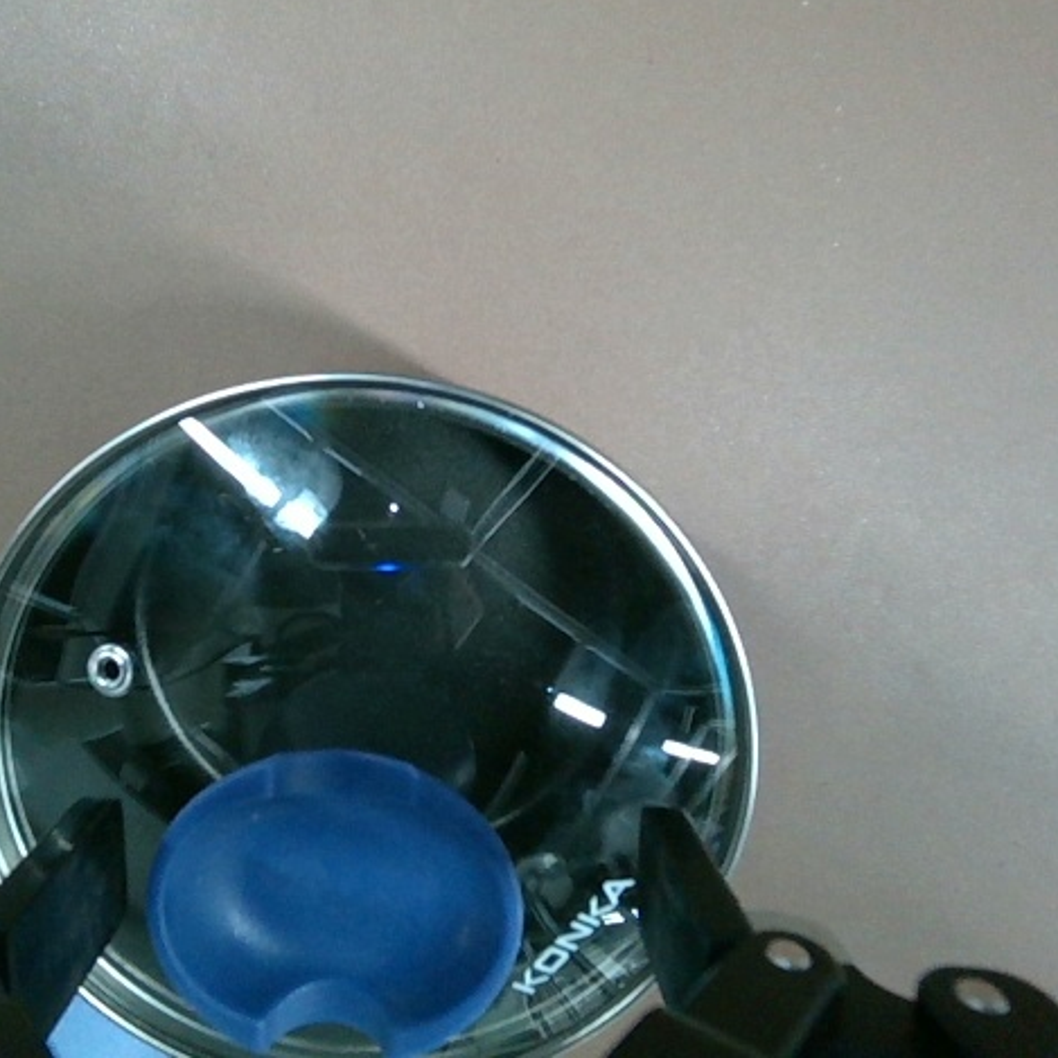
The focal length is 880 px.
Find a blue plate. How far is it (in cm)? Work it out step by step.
Location: (332, 889)
Opposite edges: (149, 893), (521, 911)
Span in the image = √((521 - 149)² + (911 - 893)²) = 372 px
Actual span ≈ 6.0 cm
Depth = focal length × actual span / span in the image = 880 × 6.0 / 372 = 14.2 cm
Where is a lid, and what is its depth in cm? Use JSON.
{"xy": [393, 567], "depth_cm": 22.9}
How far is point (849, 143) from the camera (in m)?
0.235
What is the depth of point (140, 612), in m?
0.206
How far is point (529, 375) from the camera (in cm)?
25.0
